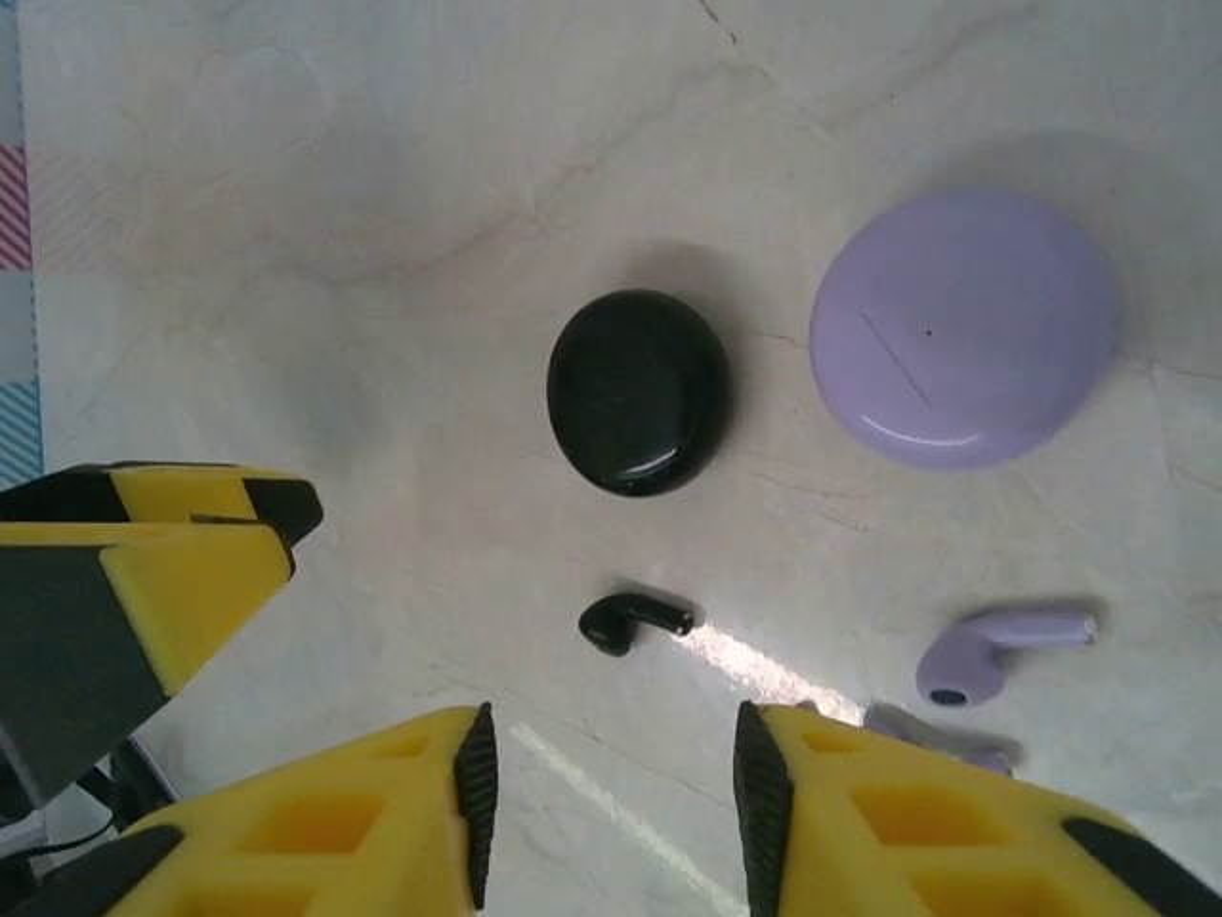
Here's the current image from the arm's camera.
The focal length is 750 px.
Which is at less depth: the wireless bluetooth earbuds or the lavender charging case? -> the lavender charging case
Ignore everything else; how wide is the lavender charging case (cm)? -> 4.9cm
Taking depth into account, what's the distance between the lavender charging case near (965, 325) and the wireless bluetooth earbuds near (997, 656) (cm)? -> 6.7cm
